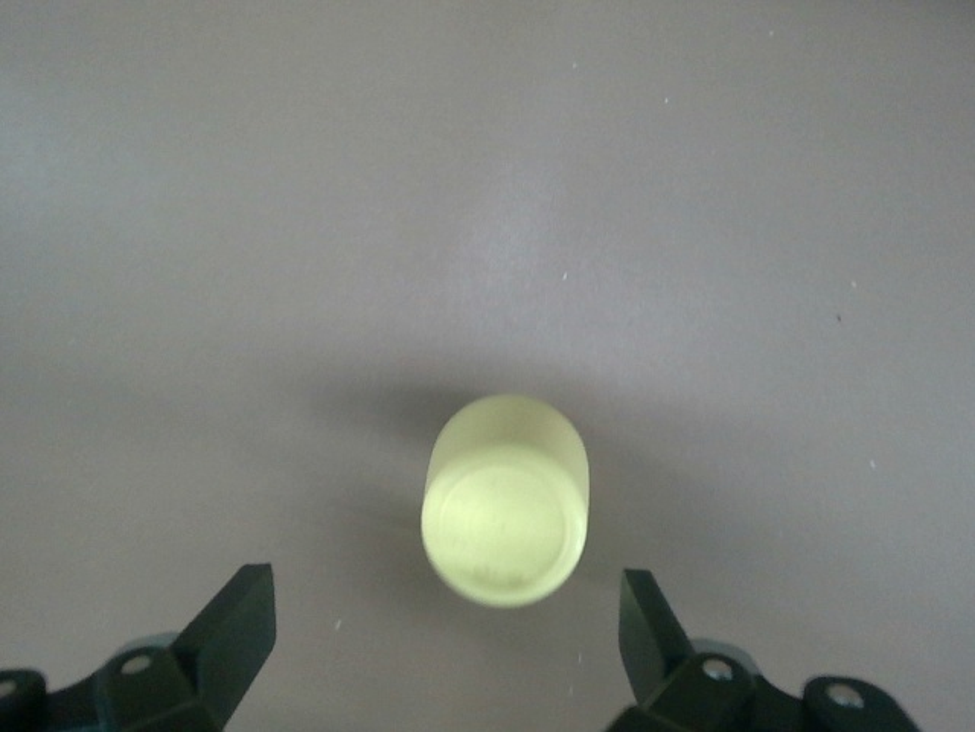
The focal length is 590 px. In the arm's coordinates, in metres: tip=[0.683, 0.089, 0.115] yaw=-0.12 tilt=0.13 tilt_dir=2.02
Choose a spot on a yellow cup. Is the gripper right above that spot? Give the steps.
Yellow cup: at (506, 502)
Going straight down, the gripper lands at: (465, 544)
Offset right in the picture ≈ 0.013 m
Offset up in the picture ≈ 0.014 m
Picture right, in the arm's axes = (cos(yaw), sin(yaw)) = (cos(-0.12), sin(-0.12)) = (0.993, -0.120)
Picture up, in the arm's axes = (-sin(yaw), cos(yaw)) = (0.120, 0.993)
Move = offset right × picture right + offset up × picture up = 0.013 × (0.993, -0.120) + 0.014 × (0.120, 0.993) = (0.015, 0.012) m
New position = tip + move = (0.683, 0.089) + (0.015, 0.012) = (0.698, 0.101) m
Length of the move = √(0.015² + 0.012²) = 0.019 m
Lined up (within 0.02 m)? 0.019 < 0.02, so yes
